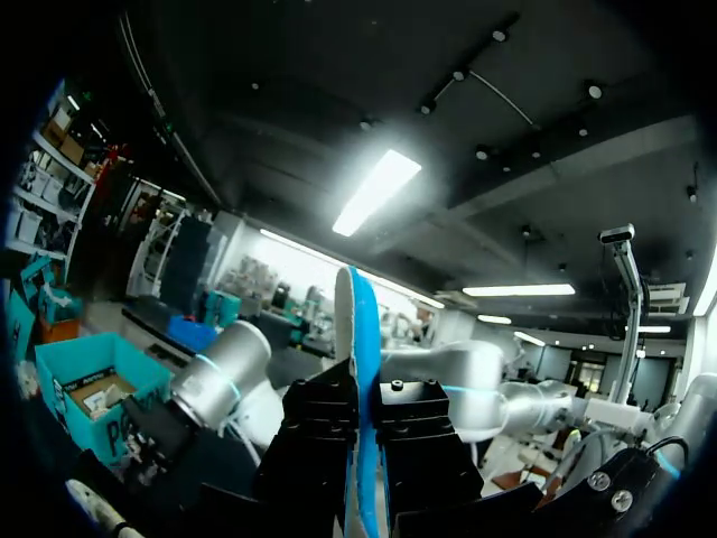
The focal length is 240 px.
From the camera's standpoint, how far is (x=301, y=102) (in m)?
2.112

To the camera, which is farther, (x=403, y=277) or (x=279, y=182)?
(x=403, y=277)

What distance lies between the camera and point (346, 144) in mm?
2589

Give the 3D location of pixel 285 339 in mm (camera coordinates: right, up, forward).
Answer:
(-784, -624, 2182)

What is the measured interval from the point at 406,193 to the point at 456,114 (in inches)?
58.00

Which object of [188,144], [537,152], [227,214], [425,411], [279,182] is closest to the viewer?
[425,411]

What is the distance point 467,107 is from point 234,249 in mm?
5297

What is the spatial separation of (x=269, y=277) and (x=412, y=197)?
3559 millimetres

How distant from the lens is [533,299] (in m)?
4.312

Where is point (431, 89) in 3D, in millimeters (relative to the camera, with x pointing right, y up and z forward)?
(577, 1609, 1519)

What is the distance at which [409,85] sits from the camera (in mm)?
1570

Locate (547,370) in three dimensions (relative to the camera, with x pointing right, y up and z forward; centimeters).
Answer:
(462.7, -241.1, 433.8)

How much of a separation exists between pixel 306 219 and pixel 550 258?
4.795 meters

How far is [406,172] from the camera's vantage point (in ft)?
6.296

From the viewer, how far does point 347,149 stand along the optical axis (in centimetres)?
267.7

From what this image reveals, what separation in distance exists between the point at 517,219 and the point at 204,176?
17.158 ft

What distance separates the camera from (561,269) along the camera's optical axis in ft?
9.747

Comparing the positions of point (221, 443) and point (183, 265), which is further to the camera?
point (183, 265)

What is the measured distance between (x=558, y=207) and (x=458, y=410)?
2866 millimetres

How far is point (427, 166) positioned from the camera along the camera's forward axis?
2.473m

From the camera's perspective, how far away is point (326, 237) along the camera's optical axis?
5.127 m

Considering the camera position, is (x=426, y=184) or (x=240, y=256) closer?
(x=426, y=184)

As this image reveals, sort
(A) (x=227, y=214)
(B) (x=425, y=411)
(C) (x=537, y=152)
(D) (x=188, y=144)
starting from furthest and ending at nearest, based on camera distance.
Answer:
1. (A) (x=227, y=214)
2. (D) (x=188, y=144)
3. (C) (x=537, y=152)
4. (B) (x=425, y=411)
